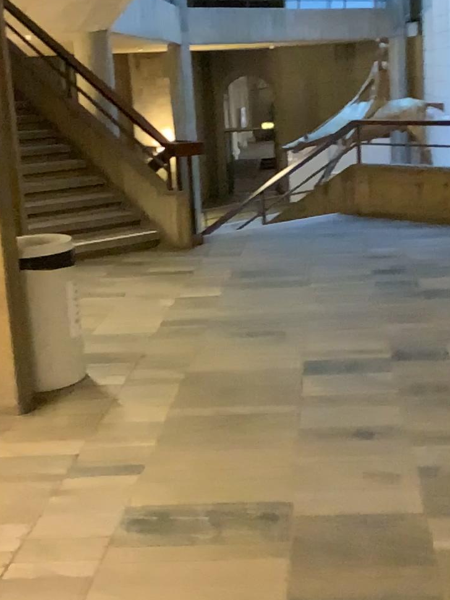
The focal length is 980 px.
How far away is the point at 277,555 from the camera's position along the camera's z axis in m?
3.11

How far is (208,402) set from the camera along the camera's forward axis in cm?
455

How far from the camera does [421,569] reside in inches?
117

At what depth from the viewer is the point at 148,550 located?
320 centimetres

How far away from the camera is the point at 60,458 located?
4037mm

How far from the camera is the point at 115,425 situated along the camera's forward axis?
4.35 m

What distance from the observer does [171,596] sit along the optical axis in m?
2.92
